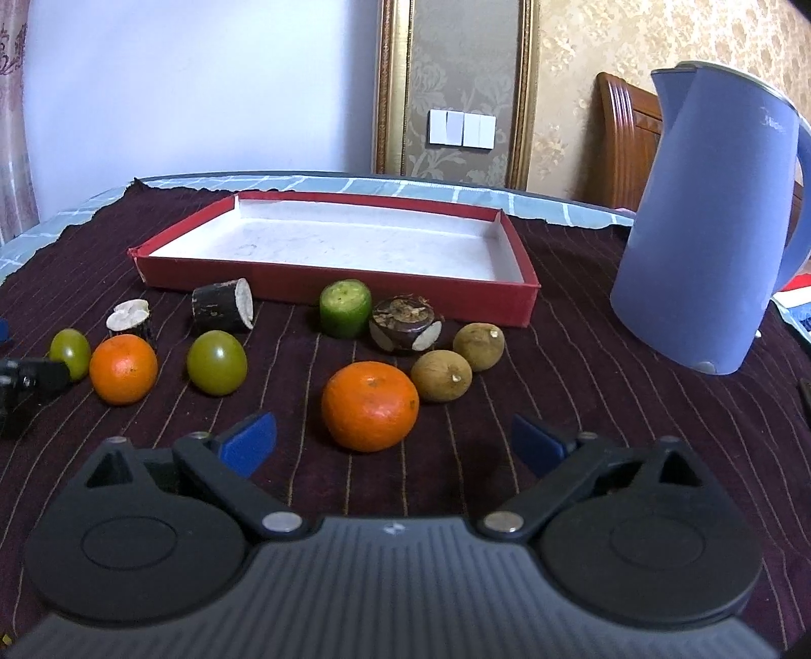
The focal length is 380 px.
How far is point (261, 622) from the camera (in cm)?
3.4
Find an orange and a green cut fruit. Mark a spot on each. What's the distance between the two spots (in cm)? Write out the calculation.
Orange: pixel (370, 401), depth ~ 15.7 cm
Green cut fruit: pixel (344, 305), depth ~ 23.0 cm
Difference in the image plane ~ 4.8 cm
Depth difference = 23.0 - 15.7 = 7.3 cm
Distance = sqrt(difference in the image plane**2 + depth difference**2) = sqrt(4.8**2 + 7.3**2) = 8.7 cm
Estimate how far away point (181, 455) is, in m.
0.074
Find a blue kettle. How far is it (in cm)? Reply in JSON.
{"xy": [705, 259], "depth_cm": 19.5}
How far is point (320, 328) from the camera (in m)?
0.245
